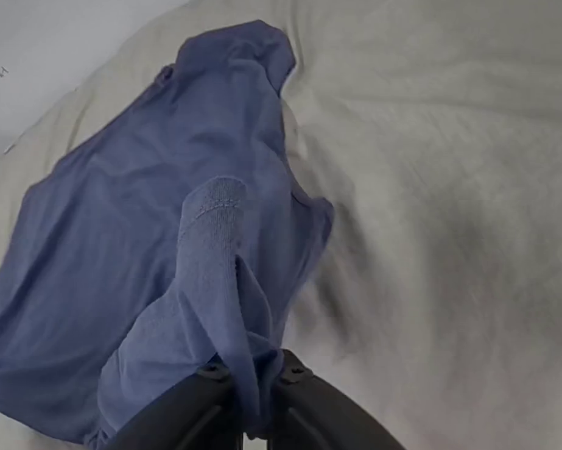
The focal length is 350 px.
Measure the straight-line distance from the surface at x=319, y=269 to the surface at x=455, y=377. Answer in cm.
11.5 cm
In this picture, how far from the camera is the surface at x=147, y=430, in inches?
2.5 in
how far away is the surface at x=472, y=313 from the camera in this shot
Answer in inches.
7.1 in
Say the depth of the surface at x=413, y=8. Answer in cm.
33.2 cm
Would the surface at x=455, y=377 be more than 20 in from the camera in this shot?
no
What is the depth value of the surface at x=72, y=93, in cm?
97.3 cm
